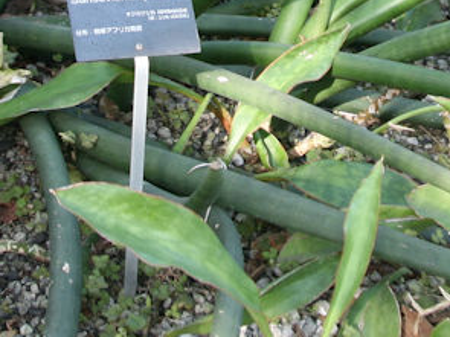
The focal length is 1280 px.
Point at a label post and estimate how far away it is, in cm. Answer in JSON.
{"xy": [131, 34], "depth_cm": 105.7}
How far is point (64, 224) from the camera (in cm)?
108.5
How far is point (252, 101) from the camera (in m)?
1.13
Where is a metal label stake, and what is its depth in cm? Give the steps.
Pixel: (138, 154)
Edges: (128, 295), (144, 57)
Apparent span = √((144 - 128)² + (295 - 57)²) = 239 px
Physical span ≈ 19.6 cm
Distance from the camera = focal length × physical span / apparent span = 1280 × 19.6 / 239 = 105.0 cm
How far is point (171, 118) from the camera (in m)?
1.29
